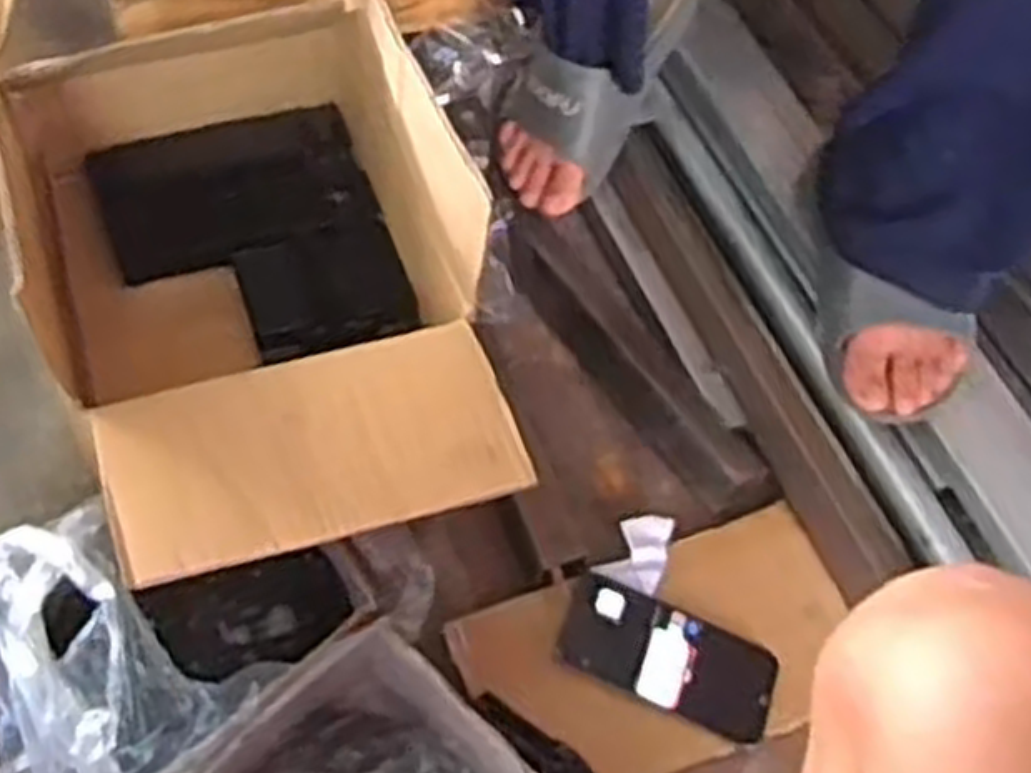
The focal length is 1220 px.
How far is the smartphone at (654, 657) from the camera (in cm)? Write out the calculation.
Edges: (565, 613), (771, 708)
Real span across the line of sight ≈ 15.9 cm
Span in the image = √((771 - 565)² + (708 - 613)²) = 227 px
Depth = focal length × real span / span in the image = 1220 × 15.9 / 227 = 85.5 cm
